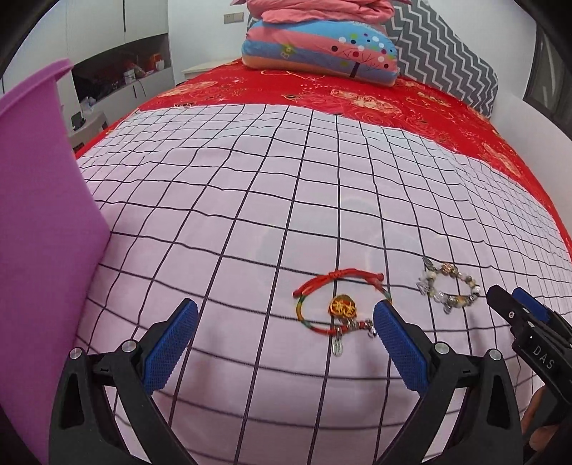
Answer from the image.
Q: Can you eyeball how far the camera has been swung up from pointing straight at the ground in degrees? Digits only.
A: 38
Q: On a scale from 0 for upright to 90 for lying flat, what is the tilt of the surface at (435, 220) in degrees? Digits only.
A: 90
